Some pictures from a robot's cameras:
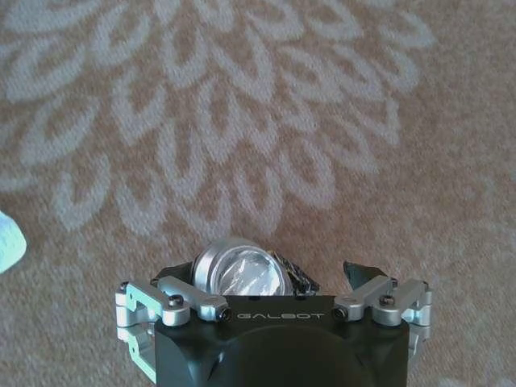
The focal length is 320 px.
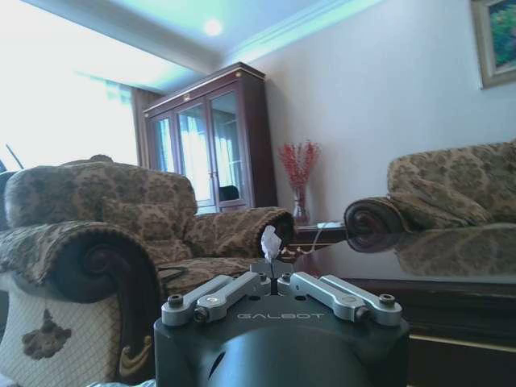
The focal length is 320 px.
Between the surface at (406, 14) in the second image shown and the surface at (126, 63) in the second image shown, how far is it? 256.7 cm
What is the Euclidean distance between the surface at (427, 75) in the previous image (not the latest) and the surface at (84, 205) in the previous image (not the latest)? 31.2 cm
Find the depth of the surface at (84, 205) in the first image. 22.3 cm
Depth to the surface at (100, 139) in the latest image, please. 343.6 cm
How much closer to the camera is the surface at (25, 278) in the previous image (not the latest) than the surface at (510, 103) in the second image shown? 183.5 cm
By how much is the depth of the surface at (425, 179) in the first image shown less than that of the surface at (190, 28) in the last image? 270.9 cm
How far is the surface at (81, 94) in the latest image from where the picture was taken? 333.8 cm
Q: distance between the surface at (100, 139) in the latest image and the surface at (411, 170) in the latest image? 307.3 cm
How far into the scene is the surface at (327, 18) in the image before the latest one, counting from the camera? 27.6 cm
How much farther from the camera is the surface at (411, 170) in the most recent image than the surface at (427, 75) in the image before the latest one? 185.5 cm
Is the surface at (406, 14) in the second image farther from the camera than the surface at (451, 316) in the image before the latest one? yes
